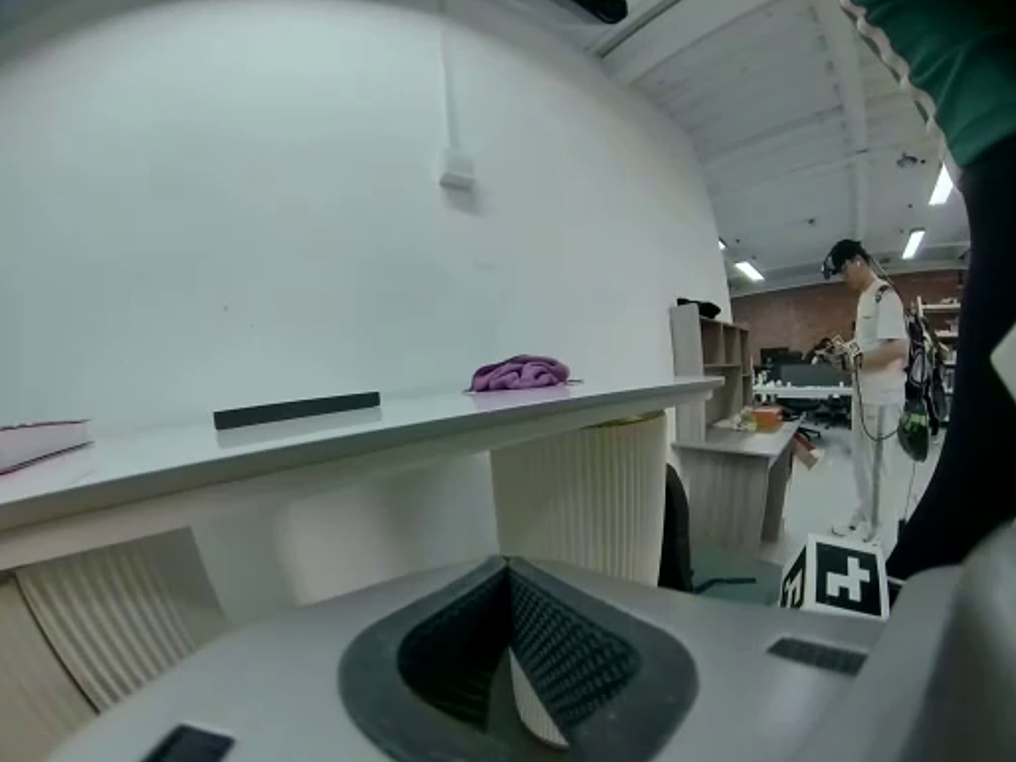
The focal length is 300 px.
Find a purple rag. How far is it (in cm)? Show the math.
Pixel: (521, 375)
Edge pixels: (473, 376), (568, 369)
Size in pixels = sqrt((568 - 473)^2 + (376 - 369)^2) = 95 px
True size: about 15.0 cm
Distance = focal length * true size / size in pixels = 300 * 15.0 / 95 = 47.4 cm
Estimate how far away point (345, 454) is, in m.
0.112
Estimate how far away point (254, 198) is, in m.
0.429
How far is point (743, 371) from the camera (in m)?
1.446
